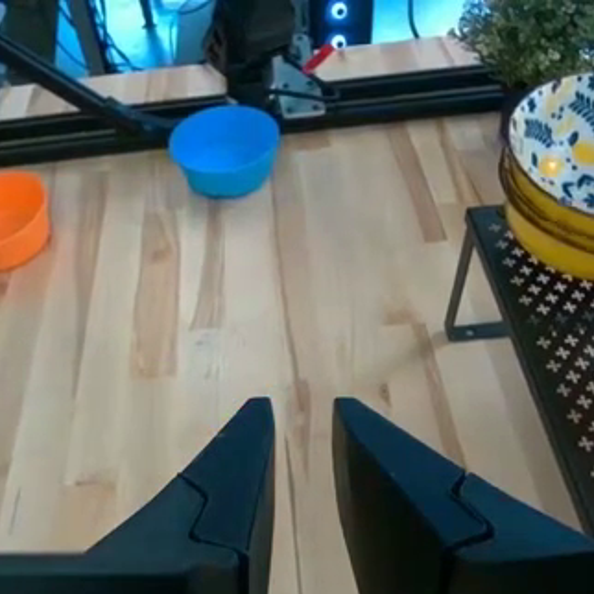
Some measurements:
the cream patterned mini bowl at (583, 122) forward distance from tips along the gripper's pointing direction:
29 centimeters
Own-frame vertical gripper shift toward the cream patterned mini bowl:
Up
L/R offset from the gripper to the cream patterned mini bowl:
Right 19 centimeters
